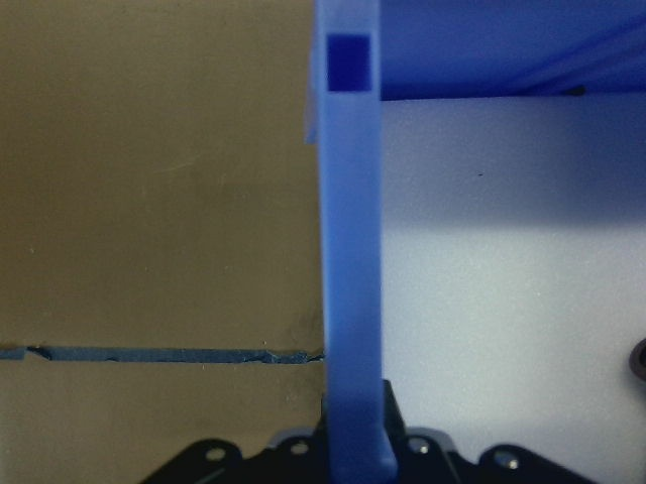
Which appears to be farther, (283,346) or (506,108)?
(283,346)

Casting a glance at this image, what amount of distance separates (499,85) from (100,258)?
0.861 feet

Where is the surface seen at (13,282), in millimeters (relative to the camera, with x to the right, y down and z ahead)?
(-206, 27, 305)

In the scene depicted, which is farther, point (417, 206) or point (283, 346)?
point (283, 346)

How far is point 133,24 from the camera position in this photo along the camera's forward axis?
0.929 feet

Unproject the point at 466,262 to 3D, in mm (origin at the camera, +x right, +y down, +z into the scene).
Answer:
(82, 13, 274)

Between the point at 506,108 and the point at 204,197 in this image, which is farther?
the point at 204,197

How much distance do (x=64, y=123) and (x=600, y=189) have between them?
12.79 inches

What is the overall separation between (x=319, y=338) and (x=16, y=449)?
0.227 meters

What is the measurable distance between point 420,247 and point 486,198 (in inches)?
1.85

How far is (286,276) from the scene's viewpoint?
1.046 feet

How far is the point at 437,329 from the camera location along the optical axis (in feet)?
0.920

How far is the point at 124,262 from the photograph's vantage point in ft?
1.011

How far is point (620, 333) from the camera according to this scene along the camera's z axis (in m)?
0.284

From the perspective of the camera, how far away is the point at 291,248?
1.035 ft

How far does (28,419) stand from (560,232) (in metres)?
0.371

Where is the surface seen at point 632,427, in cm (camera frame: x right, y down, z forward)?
(19.4, 11.8, 29.4)

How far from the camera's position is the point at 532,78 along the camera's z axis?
0.226 metres

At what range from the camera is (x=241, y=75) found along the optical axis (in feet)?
0.962

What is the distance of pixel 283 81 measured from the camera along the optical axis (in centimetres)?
29.6

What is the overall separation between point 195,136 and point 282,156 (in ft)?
0.185
